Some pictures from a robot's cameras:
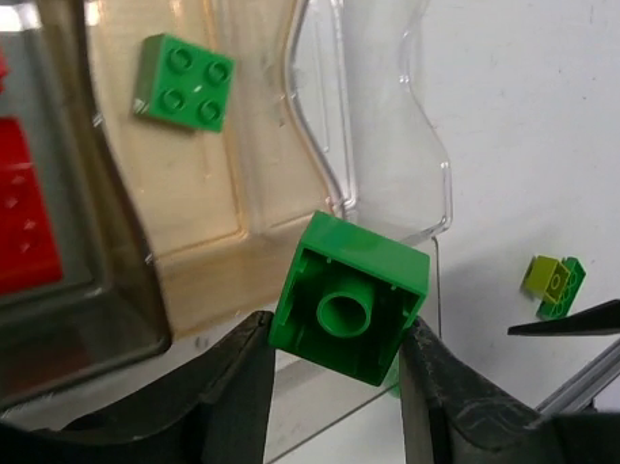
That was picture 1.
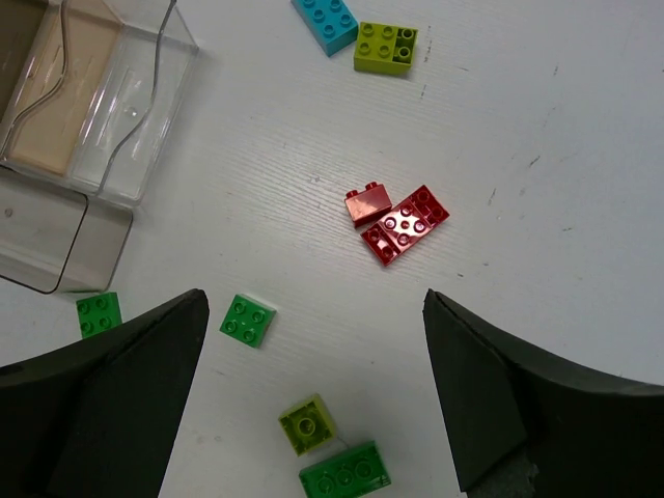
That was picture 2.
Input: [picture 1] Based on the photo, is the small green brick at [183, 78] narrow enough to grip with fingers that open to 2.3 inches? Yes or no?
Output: yes
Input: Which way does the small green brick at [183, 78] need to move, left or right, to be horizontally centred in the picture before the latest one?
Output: right
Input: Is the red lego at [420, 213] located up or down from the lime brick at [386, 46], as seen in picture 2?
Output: down
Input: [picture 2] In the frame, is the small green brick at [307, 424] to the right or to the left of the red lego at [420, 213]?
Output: left
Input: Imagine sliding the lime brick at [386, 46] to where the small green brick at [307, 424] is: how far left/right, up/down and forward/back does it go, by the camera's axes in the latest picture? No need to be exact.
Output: left: 2 inches / down: 12 inches / back: 1 inch
